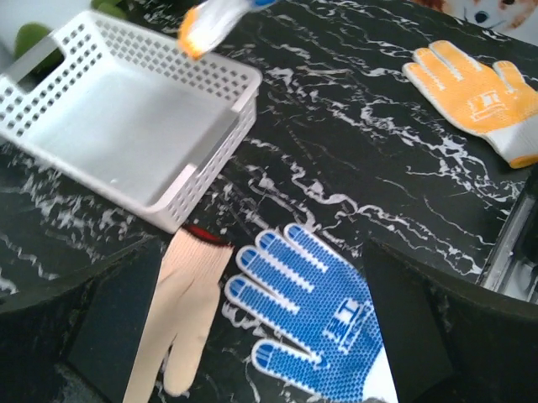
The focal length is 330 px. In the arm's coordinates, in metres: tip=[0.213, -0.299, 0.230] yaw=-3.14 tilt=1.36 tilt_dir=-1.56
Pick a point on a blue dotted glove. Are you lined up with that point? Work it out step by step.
Blue dotted glove: at (307, 294)
Where the gripper would land if lowered vertically: (268, 321)
Offset right in the picture ≈ 0.040 m
Offset up in the picture ≈ 0.027 m
Picture right, in the arm's axes = (cos(yaw), sin(yaw)) = (cos(-3.14), sin(-3.14)) = (-1.000, -0.002)
Picture up, in the arm's axes = (-sin(yaw), cos(yaw)) = (0.002, -1.000)
Move = offset right · picture right + offset up · picture up = 0.040 · (-1.000, -0.002) + 0.027 · (0.002, -1.000) = (-0.040, -0.027) m
New position = tip + move = (0.213, -0.299) + (-0.040, -0.027) = (0.173, -0.326) m
Length of the move = √((-0.040)² + (-0.027)²) = 0.048 m
Lined up (within 0.02 m)? 0.048 ≥ 0.02, so no
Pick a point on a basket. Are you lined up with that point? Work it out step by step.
Basket: at (140, 122)
Where the gripper would land if lowered vertically: (268, 321)
Offset right in the picture ≈ -0.179 m
Offset up in the picture ≈ 0.261 m
Picture right, in the arm's axes = (cos(yaw), sin(yaw)) = (cos(-3.14), sin(-3.14)) = (-1.000, -0.002)
Picture up, in the arm's axes = (-sin(yaw), cos(yaw)) = (0.002, -1.000)
Move = offset right · picture right + offset up · picture up = -0.179 · (-1.000, -0.002) + 0.261 · (0.002, -1.000) = (0.180, -0.261) m
New position = tip + move = (0.213, -0.299) + (0.180, -0.261) = (0.393, -0.560) m
Length of the move = √(0.180² + (-0.261)²) = 0.317 m
Lined up (within 0.02 m)? 0.317 ≥ 0.02, so no
